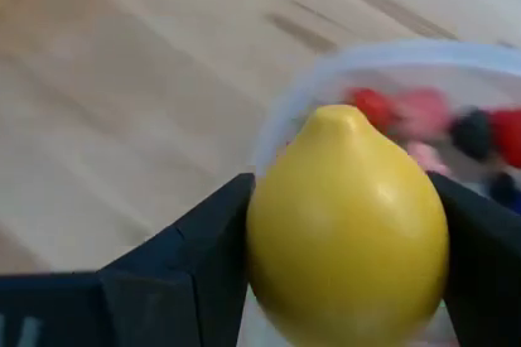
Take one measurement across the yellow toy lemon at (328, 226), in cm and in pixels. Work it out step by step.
Actual size ≈ 4.0 cm
Opposite edges: (247, 226), (445, 226)
Size in pixels = 445 - 247 = 198 px
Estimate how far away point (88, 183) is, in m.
0.22
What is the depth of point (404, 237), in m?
0.07
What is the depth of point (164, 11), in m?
0.25
